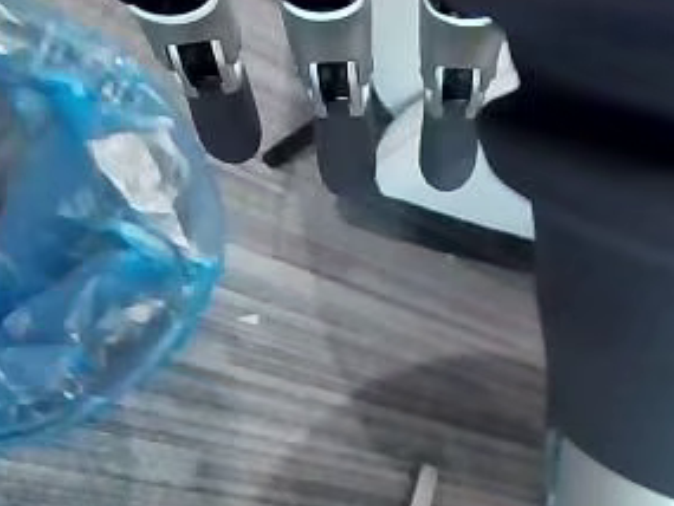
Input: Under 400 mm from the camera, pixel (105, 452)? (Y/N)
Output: N
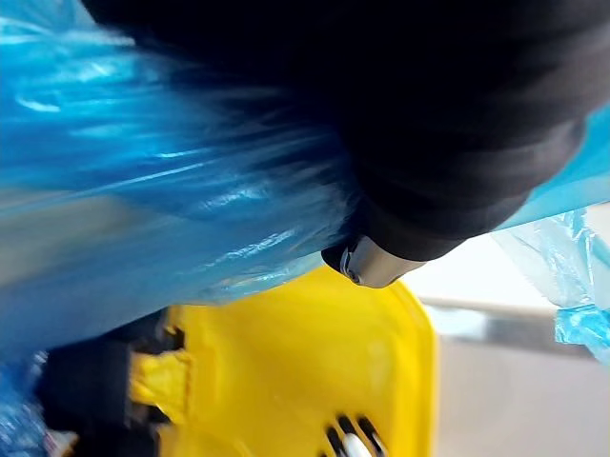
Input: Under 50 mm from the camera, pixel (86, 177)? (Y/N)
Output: N
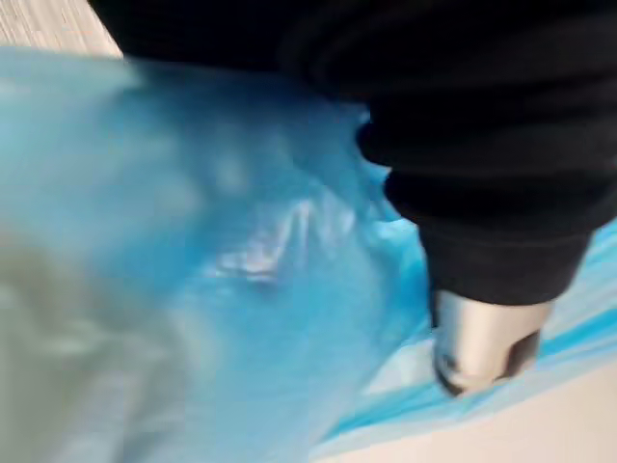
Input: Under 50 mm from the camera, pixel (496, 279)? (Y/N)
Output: N
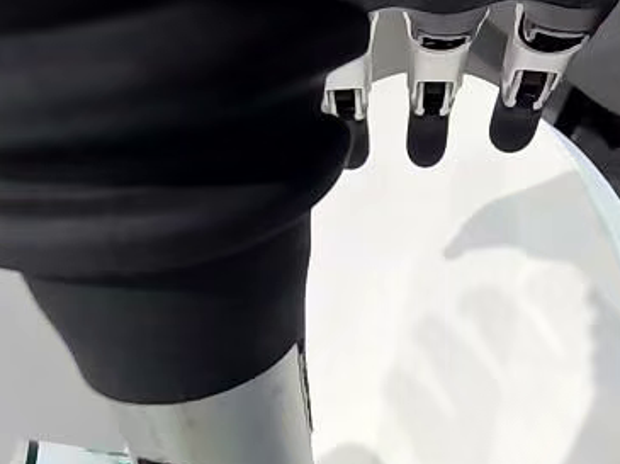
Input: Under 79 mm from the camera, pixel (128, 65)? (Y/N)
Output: Y
